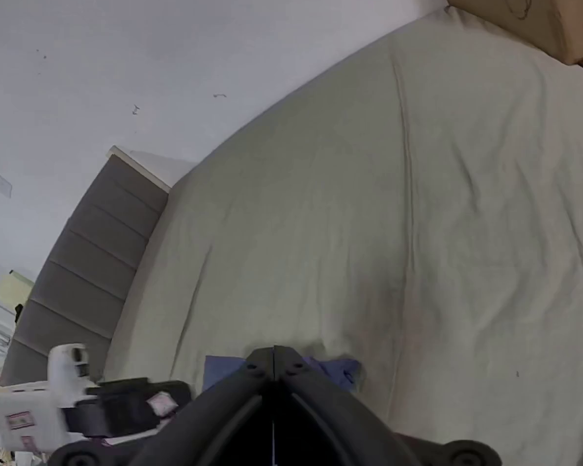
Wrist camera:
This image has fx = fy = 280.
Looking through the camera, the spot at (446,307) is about 27.8 centimeters away.
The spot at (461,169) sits 35.5 centimeters from the camera.
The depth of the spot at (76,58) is 78.6 centimeters.
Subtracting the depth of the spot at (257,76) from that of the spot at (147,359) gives -33.2 centimeters.
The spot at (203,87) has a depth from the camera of 96.9 centimeters.
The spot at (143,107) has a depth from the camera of 101.8 centimeters.
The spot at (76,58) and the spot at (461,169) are 138.7 centimeters apart.
